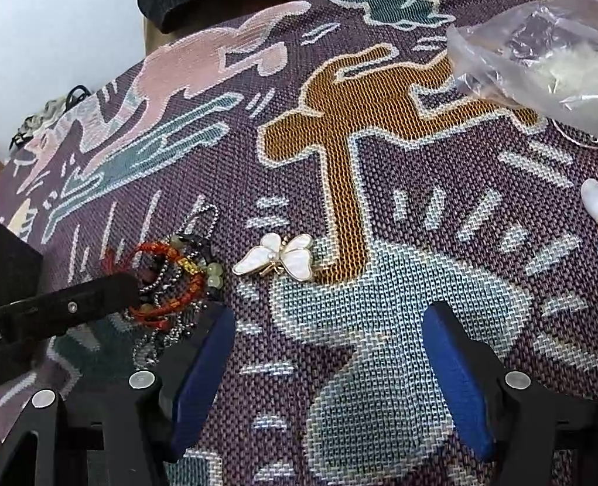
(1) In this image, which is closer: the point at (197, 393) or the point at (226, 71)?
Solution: Should be the point at (197, 393).
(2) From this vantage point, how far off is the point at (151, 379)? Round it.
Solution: Maybe 0.08 metres.
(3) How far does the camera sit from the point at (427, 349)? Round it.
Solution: 0.11 metres, roughly.
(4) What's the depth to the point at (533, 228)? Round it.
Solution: The camera is 0.13 metres from the point at (533, 228).
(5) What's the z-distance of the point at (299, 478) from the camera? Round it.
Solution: I'd say 0.12 metres.
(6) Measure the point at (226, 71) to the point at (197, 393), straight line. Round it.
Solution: They're about 0.31 metres apart.
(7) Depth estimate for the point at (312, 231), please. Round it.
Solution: It's 0.18 metres away.
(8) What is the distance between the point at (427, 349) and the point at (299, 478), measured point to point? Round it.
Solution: The distance is about 0.07 metres.
